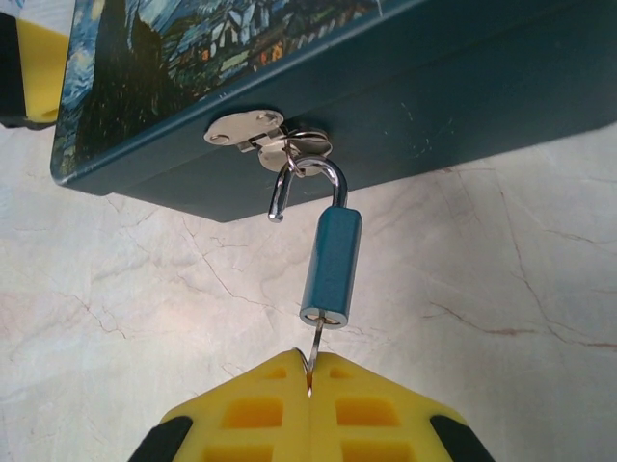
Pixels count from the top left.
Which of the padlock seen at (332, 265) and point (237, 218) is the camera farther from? As for the padlock seen at (332, 265) and point (237, 218), the farther away is point (237, 218).
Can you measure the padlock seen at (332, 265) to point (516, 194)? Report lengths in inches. Between the padlock seen at (332, 265) and point (516, 194), the distance is 2.6 inches.
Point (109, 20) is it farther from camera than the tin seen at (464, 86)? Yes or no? Yes.
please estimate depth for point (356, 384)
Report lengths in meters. The camera sees point (356, 384) at a depth of 0.075 meters.
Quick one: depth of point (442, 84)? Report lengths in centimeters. Point (442, 84) is at a depth of 8.5 centimeters.
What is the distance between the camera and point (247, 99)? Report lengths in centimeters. In camera coordinates, point (247, 99) has a depth of 8.2 centimeters.
